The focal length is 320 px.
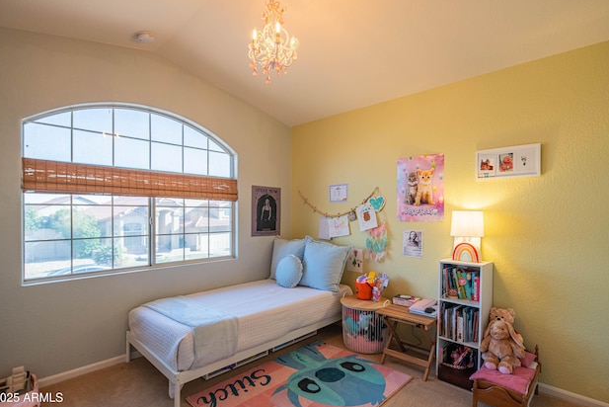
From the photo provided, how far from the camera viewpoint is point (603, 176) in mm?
2080

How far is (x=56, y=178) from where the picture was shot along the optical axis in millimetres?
2469

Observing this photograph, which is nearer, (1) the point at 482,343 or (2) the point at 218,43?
(1) the point at 482,343

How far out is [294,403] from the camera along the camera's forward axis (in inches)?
84.3

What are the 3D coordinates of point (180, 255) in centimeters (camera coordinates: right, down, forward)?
(-126, 53, 323)

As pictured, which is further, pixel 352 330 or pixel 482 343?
pixel 352 330

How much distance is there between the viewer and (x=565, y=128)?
2216 mm

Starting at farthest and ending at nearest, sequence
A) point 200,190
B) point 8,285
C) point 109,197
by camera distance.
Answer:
point 200,190 > point 109,197 > point 8,285

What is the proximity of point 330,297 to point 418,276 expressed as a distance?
87cm

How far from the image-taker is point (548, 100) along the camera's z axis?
228cm

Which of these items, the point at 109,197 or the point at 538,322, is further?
the point at 109,197

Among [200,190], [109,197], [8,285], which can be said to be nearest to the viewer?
[8,285]

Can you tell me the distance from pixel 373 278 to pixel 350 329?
53cm

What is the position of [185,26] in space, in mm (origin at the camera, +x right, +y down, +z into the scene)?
(-948, -1408, 2542)

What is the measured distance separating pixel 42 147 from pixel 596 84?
4006 mm

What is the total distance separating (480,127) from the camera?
8.51 ft

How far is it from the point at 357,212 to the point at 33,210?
2827 mm

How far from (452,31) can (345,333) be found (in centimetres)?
262

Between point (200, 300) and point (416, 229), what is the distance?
2.09 metres

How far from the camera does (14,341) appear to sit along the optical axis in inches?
89.6

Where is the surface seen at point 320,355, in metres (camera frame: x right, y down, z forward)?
(0.14, 1.37, 2.86)

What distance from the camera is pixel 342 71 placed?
2814 millimetres

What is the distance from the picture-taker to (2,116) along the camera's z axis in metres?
2.26
